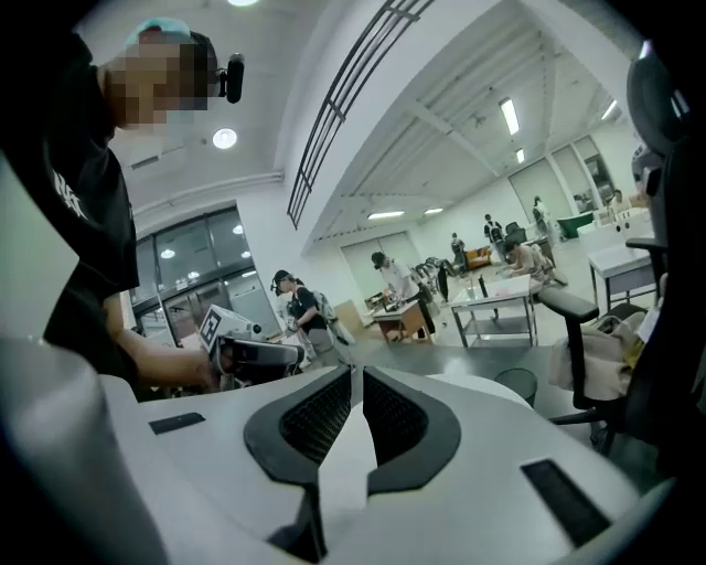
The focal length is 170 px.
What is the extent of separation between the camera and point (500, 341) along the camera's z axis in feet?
4.286

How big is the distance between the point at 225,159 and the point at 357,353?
526.8cm

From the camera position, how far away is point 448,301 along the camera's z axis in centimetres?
359.3

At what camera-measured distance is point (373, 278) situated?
530.1cm

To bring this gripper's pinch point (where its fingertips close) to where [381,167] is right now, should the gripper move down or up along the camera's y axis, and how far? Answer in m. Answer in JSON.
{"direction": "up", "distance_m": 1.965}

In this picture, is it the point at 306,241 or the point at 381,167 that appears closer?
the point at 381,167

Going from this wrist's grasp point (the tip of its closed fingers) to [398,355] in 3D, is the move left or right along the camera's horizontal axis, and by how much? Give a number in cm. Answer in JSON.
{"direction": "right", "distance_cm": 56.5}

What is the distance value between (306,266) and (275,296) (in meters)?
1.106

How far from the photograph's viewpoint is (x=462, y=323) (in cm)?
235.1

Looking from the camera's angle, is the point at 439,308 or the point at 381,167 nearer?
the point at 381,167

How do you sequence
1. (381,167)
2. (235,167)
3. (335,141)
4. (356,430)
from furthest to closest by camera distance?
(235,167) > (381,167) > (335,141) > (356,430)

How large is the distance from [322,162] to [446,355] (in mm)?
3197

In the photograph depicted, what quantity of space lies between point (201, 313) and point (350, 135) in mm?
4539

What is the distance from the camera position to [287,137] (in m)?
2.978

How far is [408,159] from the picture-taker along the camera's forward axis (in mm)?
2347

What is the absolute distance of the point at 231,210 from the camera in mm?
3798

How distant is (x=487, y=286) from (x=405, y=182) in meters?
2.836

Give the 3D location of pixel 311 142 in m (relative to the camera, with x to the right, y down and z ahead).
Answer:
(-0.750, -2.498, 2.359)

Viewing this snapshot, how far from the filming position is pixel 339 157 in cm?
179.3

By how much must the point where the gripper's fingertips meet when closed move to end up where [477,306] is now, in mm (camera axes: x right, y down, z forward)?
(1060, 128, 1133)

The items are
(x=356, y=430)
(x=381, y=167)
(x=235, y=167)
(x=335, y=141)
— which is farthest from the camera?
(x=235, y=167)

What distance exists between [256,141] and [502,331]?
553.5 cm

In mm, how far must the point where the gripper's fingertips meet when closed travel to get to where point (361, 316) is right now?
4728

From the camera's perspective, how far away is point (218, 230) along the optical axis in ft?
11.799

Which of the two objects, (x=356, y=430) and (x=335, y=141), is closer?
(x=356, y=430)

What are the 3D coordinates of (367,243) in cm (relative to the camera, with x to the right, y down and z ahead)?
(45.2, -140.0, 547.2)

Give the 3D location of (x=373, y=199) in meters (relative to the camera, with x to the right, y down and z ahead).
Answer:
(0.414, -1.872, 3.381)
